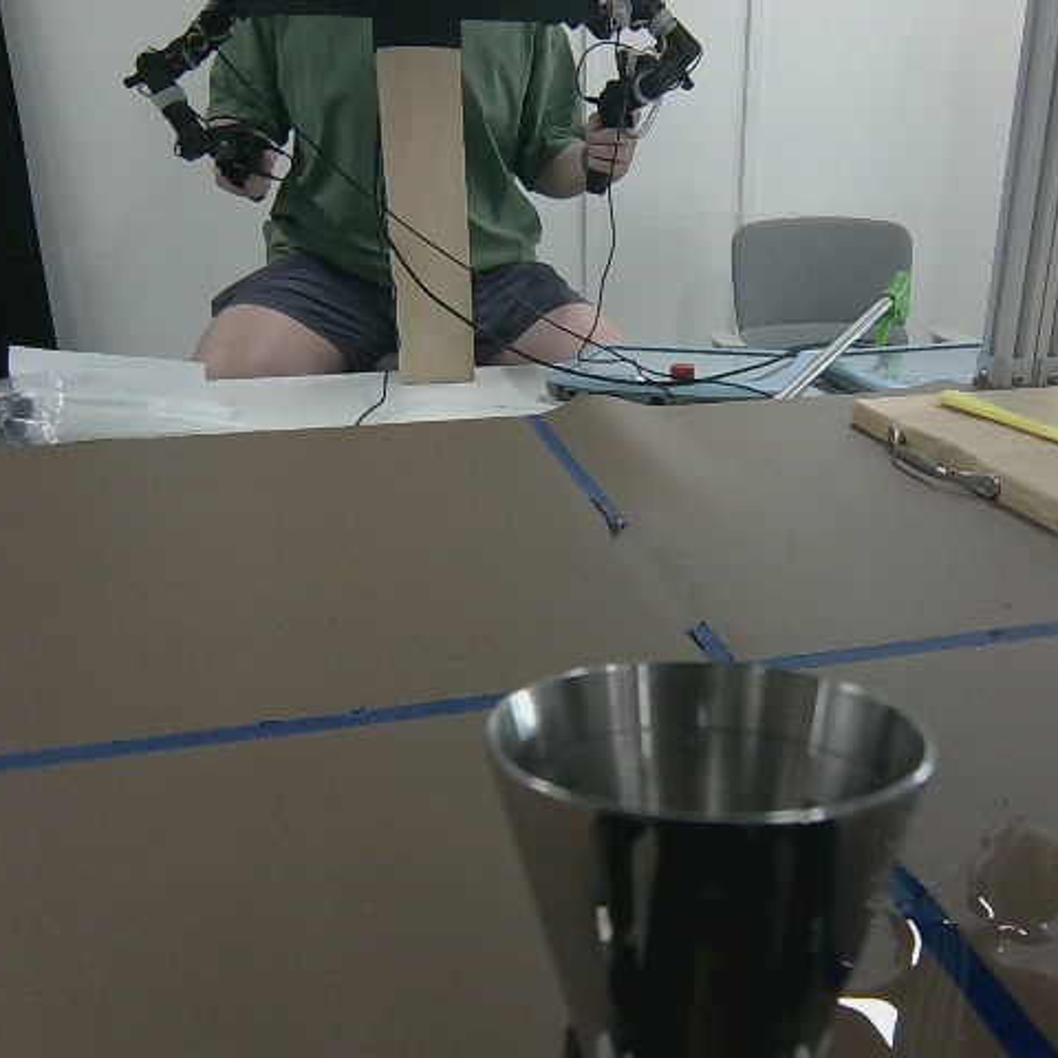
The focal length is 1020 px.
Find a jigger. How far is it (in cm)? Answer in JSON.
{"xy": [708, 838], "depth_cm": 15.0}
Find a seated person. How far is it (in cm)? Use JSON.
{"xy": [325, 166], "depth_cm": 149.9}
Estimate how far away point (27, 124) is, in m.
2.173
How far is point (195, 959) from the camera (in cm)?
25.0
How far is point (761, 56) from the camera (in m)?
2.570
